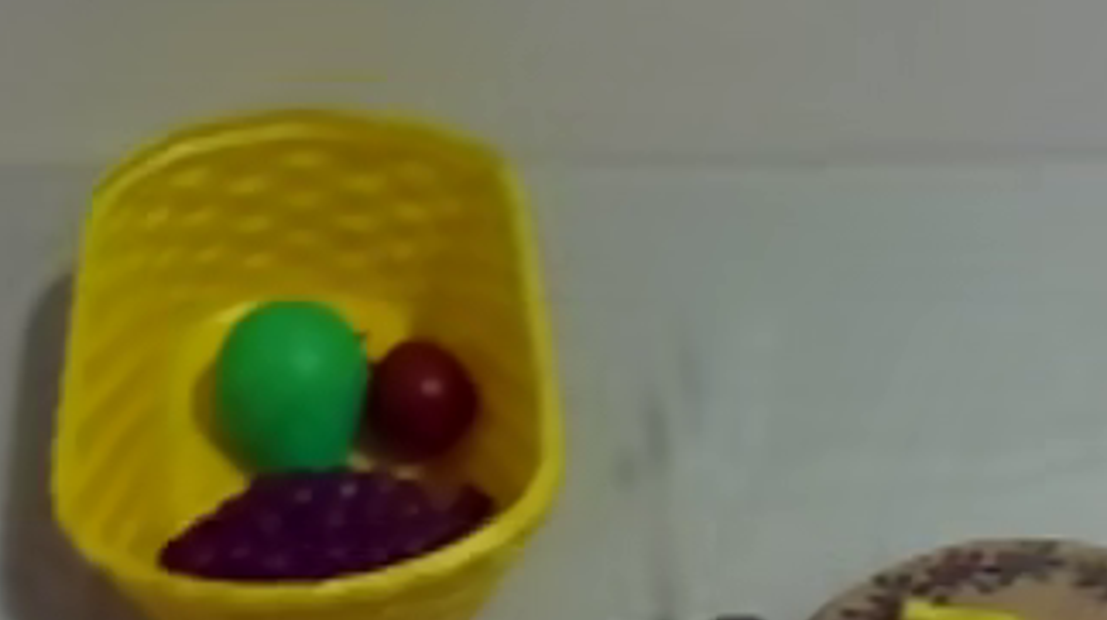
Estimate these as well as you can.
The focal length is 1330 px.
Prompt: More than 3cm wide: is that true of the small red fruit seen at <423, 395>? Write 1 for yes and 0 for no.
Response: 1

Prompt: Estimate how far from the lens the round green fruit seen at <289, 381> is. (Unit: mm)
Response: Somewhere near 555mm.

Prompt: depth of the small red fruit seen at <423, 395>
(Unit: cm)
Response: The small red fruit seen at <423, 395> sits about 57.9cm away.

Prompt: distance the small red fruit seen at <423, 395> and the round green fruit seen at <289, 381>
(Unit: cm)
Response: Close to 6.0cm.

